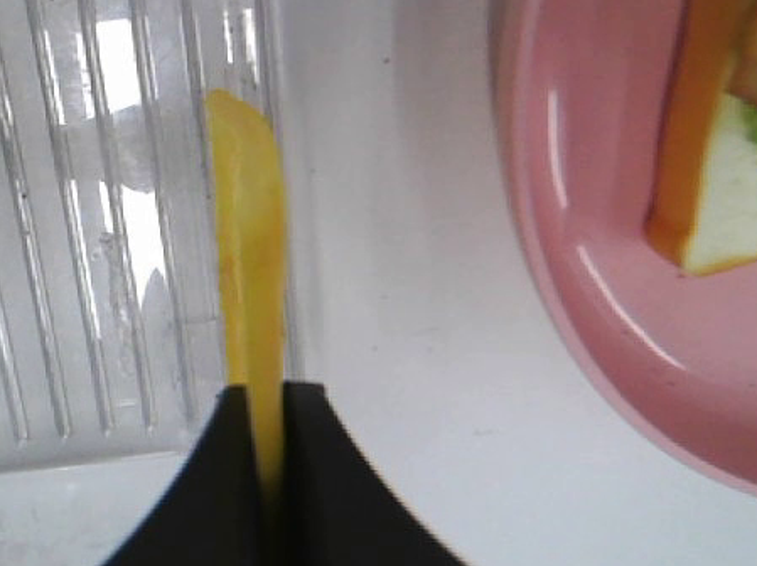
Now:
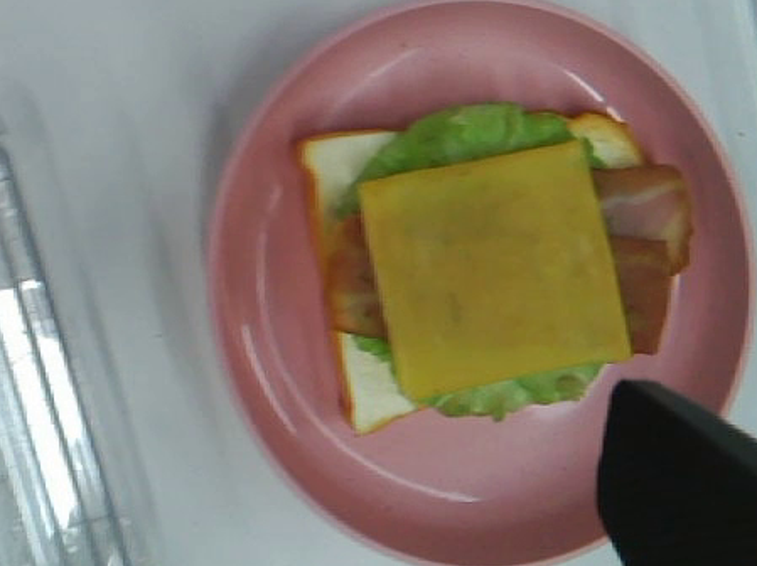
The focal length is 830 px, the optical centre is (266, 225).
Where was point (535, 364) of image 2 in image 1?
out of view
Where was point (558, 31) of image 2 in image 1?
out of view
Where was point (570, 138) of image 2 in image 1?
out of view
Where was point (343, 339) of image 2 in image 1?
[720, 118]
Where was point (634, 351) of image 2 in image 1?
out of view
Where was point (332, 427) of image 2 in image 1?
[623, 253]
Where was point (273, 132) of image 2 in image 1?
out of view
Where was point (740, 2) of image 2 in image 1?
out of view
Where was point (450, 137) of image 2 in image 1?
out of view
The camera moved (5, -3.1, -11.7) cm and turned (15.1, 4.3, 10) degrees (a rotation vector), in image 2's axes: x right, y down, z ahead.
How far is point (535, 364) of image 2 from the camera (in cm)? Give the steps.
Same point in image 1: out of view, so can't triangulate
Depth by eye ≈ 29.8 cm
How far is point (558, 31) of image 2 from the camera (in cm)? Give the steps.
Same point in image 1: out of view, so can't triangulate
Depth by eye ≈ 31.0 cm
